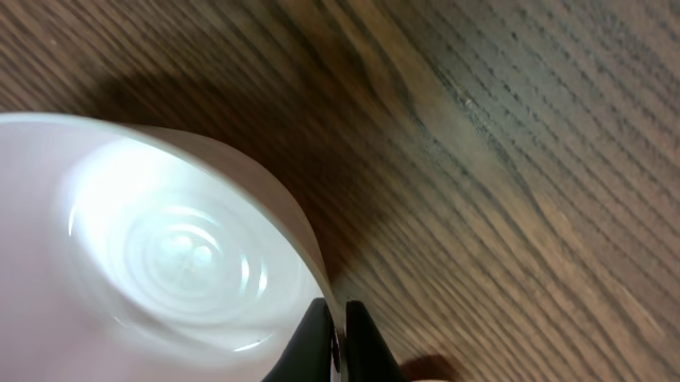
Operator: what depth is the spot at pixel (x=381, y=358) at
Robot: ~6.3 cm.
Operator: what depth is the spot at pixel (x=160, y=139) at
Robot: ~10.6 cm.
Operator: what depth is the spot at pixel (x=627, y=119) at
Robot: ~10.4 cm.
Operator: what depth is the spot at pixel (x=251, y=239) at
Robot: ~11.8 cm.
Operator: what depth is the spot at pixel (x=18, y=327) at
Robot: ~11.6 cm.
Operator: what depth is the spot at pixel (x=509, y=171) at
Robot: ~11.1 cm.
